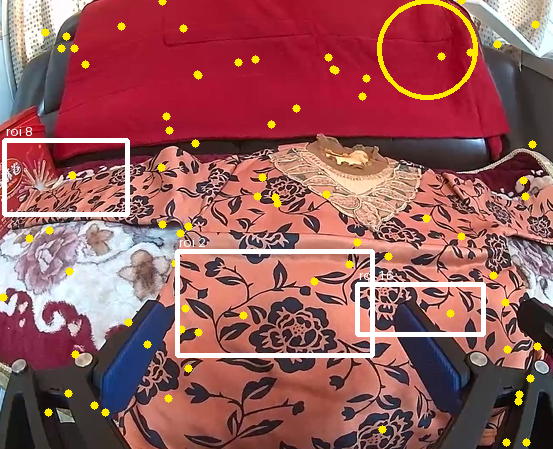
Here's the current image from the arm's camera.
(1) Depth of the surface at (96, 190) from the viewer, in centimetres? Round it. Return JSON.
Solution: {"estimate_cm": 38}
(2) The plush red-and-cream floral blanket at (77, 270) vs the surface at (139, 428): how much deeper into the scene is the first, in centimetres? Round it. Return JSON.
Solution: {"estimate_cm": 10}
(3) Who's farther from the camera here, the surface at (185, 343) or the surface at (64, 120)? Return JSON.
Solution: {"estimate": "surface at (64, 120)"}
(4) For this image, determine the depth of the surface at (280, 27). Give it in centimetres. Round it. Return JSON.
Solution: {"estimate_cm": 48}
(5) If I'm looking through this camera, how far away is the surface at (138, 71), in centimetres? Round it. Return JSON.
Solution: {"estimate_cm": 47}
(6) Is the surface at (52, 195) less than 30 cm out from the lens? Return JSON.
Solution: {"estimate": false}
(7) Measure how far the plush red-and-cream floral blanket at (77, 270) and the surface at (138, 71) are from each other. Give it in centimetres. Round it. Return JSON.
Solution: {"estimate_cm": 46}
